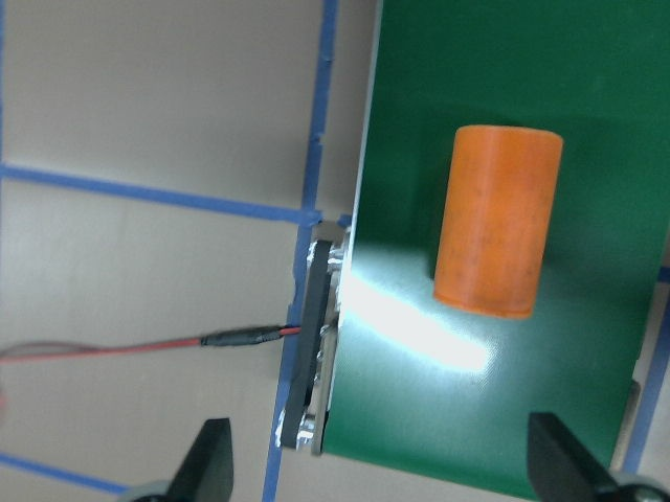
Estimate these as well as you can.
Q1. From end to end, how long is the plain orange cylinder? (in cm) A rough figure will do. Say it as you would aloud.
A1. eight centimetres

Q2. Does a 3 centimetres opening suffice to grasp the plain orange cylinder across its width?
A2. no

Q3. How far away does the plain orange cylinder sit from the point where this was shot? (in cm) A rough figure will do. Say it as you would aloud.
A3. twenty-two centimetres

